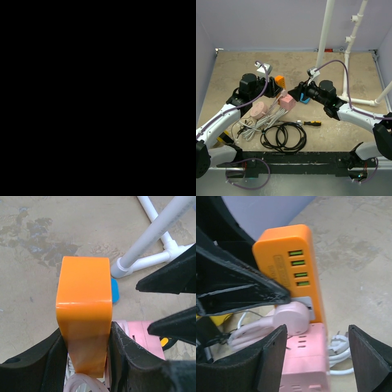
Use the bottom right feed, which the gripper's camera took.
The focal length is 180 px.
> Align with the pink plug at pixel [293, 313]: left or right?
left
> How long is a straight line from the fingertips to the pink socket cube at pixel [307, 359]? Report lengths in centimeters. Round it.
4 centimeters
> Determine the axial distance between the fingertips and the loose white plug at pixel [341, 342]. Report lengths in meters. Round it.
0.08 meters
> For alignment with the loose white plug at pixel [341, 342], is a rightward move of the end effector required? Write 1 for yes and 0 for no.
1
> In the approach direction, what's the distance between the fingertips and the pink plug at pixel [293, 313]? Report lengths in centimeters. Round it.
2 centimeters
